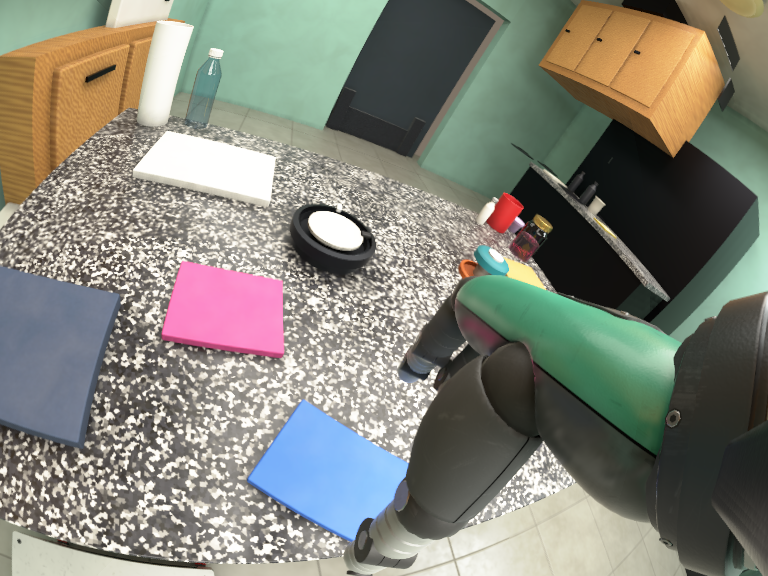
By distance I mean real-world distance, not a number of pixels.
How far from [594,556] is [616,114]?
3.16 meters

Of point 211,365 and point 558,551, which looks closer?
point 211,365

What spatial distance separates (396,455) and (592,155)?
3255 millimetres

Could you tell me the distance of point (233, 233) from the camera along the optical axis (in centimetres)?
44.4

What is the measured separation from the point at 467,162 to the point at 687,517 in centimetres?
450.8

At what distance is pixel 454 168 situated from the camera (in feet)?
13.54

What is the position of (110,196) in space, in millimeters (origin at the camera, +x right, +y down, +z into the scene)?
(-396, -132, 367)

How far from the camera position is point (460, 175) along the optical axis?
4222mm

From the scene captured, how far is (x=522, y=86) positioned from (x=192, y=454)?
177.25 inches

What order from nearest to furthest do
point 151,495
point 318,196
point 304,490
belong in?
1. point 151,495
2. point 304,490
3. point 318,196

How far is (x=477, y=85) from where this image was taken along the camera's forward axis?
3.34 m

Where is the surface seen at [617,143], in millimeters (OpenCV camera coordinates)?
(2065, -1278, 2315)

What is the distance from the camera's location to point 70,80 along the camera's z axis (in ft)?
1.88

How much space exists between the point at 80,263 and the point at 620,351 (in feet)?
1.51

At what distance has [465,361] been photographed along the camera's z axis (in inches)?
7.34

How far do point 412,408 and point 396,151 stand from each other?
4.08 metres

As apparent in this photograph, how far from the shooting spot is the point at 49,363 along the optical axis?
0.19 metres

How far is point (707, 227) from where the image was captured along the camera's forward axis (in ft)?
5.21

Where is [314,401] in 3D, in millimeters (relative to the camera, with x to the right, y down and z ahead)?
(-71, 115, 327)

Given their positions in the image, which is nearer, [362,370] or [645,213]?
[362,370]

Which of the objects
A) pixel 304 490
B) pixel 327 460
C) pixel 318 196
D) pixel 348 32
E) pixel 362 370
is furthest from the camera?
pixel 348 32

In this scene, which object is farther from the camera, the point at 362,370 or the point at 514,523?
the point at 514,523

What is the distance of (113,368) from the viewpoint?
0.777ft
